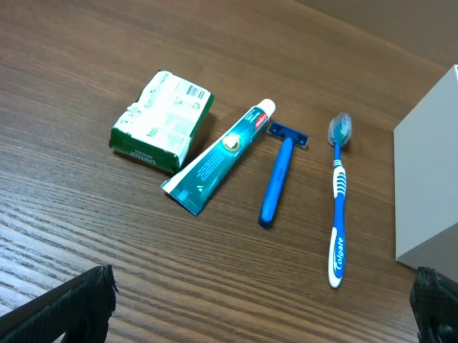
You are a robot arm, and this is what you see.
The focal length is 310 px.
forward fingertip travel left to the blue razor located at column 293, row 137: 0.224 metres
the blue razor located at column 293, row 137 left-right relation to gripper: right
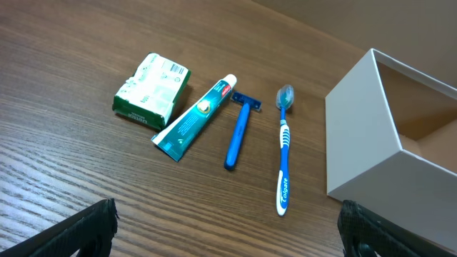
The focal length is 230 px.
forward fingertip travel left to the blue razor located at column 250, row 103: 0.224 metres
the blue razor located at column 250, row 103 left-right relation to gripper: right
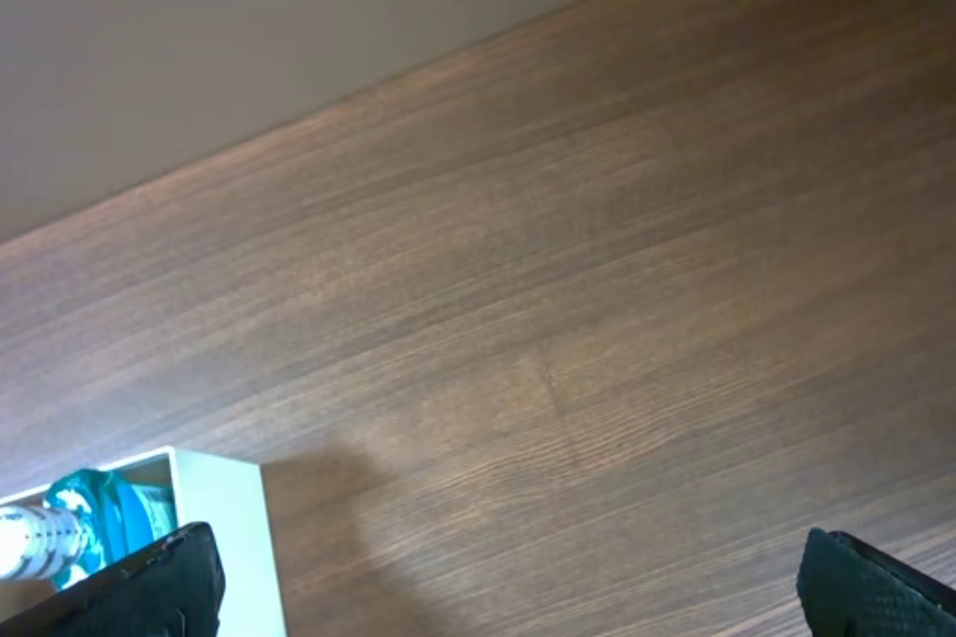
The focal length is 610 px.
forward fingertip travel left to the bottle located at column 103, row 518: 0.169 metres
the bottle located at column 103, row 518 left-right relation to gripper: left
